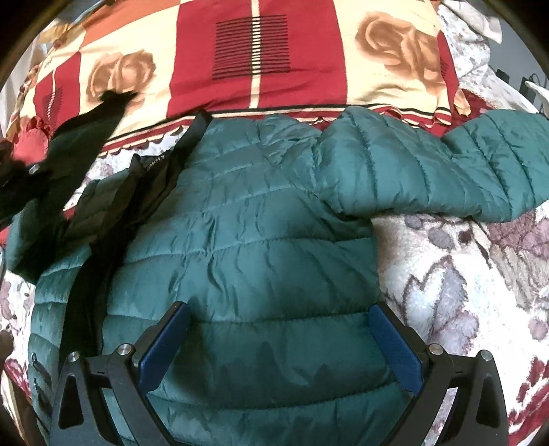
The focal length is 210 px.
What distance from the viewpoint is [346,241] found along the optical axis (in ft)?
0.42

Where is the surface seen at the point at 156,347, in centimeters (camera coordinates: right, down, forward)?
(-4.9, 4.2, 6.9)

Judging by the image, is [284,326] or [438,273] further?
[438,273]

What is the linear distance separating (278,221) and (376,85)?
0.28 meters

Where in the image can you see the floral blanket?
(463, 274)

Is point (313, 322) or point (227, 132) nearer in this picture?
point (313, 322)

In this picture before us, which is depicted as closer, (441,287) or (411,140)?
(441,287)

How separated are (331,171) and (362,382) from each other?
134 millimetres

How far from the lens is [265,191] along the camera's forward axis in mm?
167

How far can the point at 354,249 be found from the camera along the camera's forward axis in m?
0.12

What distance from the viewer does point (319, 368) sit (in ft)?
0.28

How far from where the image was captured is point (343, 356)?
0.09 meters

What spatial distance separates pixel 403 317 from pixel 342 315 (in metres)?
0.05

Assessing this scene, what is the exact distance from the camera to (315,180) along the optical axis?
15.6cm

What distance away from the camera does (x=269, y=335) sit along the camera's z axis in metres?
0.10

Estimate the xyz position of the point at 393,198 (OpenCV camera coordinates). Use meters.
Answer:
(0.078, -0.030, 0.123)

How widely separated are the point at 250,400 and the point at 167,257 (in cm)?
11.3

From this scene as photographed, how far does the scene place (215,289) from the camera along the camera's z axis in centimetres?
12.1
